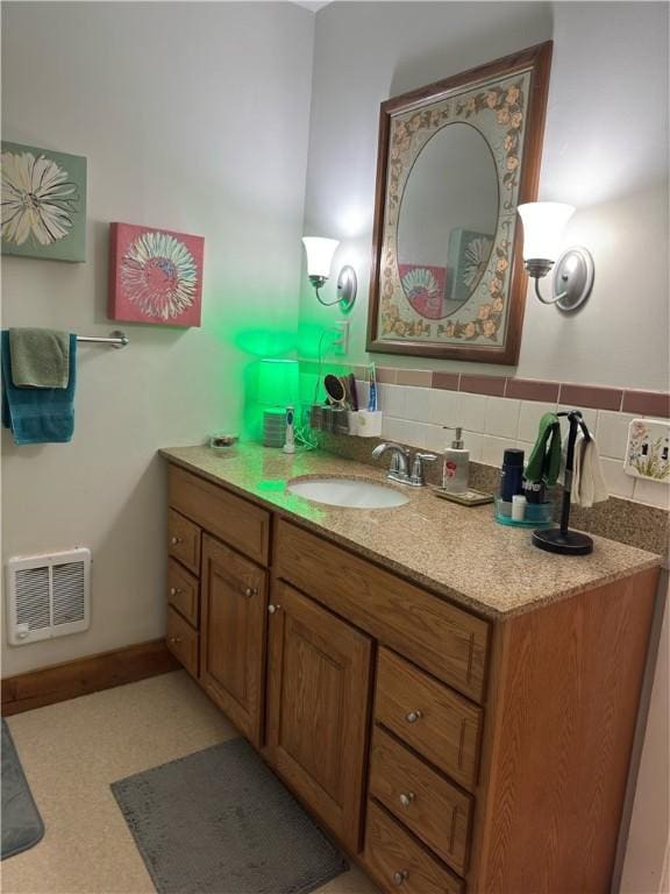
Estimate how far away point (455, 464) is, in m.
1.770
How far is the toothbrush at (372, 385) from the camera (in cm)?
212.3
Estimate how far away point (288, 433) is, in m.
2.318
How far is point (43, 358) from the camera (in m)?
1.889
